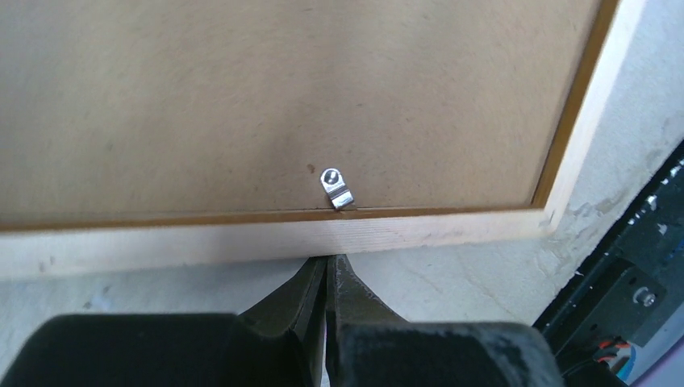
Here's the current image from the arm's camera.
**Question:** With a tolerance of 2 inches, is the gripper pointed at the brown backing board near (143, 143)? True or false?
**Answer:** false

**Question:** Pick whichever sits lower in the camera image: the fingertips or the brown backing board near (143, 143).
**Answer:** the fingertips

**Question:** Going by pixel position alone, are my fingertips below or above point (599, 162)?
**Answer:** below

